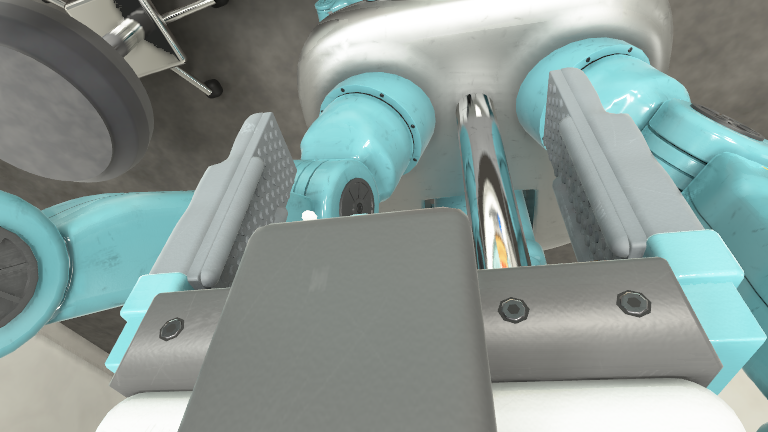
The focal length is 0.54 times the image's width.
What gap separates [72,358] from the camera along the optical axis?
2.945m

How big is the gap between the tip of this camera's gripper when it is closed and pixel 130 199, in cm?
21.9

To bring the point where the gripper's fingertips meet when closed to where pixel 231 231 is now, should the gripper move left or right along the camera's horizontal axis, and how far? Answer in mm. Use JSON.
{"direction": "left", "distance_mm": 50}

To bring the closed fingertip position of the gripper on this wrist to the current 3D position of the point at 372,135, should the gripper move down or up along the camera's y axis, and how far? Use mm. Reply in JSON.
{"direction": "up", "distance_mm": 61}

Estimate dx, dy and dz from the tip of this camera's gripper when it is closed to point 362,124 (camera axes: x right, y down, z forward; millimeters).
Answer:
(-34, -74, 341)

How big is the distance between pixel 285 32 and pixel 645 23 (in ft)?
3.798

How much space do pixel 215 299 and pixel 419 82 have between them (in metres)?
0.514

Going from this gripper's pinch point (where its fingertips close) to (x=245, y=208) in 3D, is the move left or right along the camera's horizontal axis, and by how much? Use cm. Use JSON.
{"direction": "left", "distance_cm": 4.9}

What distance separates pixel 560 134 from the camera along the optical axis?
0.130m

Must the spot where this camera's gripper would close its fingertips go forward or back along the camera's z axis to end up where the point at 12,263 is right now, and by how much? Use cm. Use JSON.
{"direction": "forward", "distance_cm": 6.1}

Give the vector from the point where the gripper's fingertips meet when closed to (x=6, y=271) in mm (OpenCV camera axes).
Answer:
(-198, 61, 58)

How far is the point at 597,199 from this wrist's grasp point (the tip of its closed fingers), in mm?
77

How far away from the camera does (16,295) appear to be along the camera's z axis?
0.217 metres

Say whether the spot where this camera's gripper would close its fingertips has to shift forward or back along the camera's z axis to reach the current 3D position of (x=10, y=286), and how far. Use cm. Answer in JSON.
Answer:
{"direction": "forward", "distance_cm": 6.1}

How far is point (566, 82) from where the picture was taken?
0.425 ft

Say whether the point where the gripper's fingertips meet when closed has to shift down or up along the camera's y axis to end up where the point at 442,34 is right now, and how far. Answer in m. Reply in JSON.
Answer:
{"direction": "up", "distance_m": 0.186}

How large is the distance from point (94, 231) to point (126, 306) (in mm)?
198

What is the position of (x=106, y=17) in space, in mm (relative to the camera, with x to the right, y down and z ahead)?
(-815, -583, 1244)

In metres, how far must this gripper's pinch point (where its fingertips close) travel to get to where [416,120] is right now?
0.395

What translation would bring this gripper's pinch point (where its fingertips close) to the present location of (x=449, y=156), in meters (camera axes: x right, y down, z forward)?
(0.089, -0.056, 0.481)
